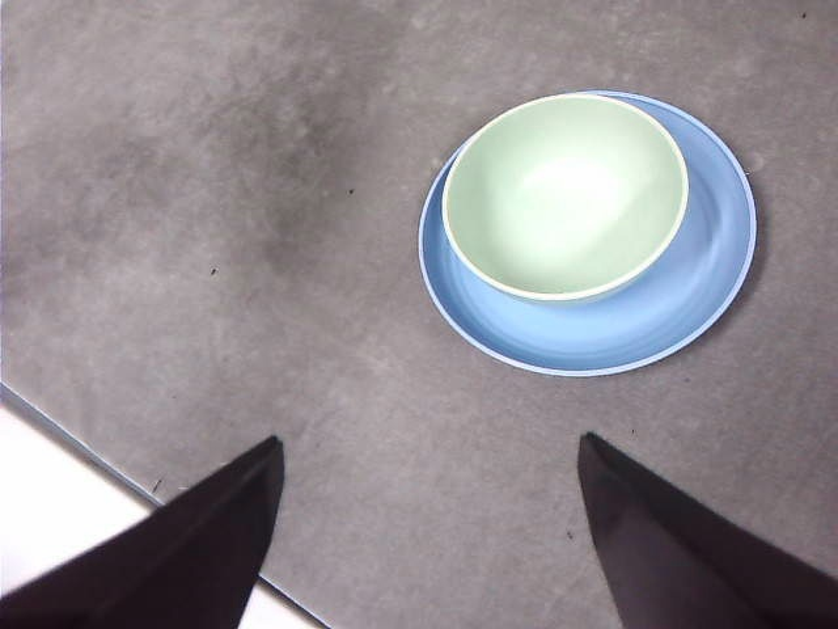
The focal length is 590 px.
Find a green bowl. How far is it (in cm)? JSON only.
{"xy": [566, 193], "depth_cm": 40.2}
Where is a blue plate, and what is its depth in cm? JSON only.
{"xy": [635, 326], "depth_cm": 35.7}
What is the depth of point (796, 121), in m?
0.385
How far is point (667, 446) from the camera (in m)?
0.326
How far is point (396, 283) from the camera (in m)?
0.411
